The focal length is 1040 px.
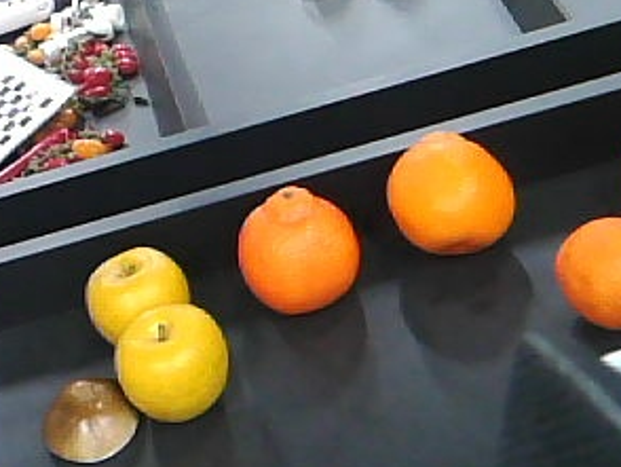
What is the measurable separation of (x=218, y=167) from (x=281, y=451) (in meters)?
0.314

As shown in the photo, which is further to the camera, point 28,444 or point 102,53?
point 102,53

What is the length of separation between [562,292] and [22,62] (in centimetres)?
67.8

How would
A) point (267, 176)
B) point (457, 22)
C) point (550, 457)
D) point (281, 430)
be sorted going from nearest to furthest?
1. point (550, 457)
2. point (281, 430)
3. point (267, 176)
4. point (457, 22)

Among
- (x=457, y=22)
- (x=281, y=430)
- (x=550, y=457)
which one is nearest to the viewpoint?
(x=550, y=457)

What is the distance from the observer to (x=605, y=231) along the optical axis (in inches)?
29.04

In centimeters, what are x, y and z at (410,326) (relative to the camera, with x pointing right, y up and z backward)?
(7.3, -6.8, -79.6)

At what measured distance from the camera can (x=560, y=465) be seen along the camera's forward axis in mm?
113

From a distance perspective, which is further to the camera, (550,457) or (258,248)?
(258,248)

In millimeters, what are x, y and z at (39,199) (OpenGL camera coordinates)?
(-245, 29, -929)

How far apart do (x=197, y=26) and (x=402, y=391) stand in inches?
26.69

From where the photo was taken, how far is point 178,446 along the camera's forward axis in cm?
74.0

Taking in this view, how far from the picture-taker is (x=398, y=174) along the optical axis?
82.7 centimetres

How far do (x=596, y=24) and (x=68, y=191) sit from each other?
49.1cm

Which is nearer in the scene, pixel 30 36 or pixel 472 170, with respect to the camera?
pixel 472 170

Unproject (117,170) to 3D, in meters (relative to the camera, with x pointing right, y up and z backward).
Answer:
(-0.173, 0.056, -0.930)

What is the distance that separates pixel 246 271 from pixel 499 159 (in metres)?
0.233

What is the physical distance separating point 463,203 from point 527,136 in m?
0.119

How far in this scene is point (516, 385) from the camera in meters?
0.122

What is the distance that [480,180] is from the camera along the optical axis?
80.0 centimetres

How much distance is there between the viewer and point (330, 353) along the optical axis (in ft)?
2.582

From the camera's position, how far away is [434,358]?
0.765 m

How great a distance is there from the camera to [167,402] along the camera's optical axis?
726mm
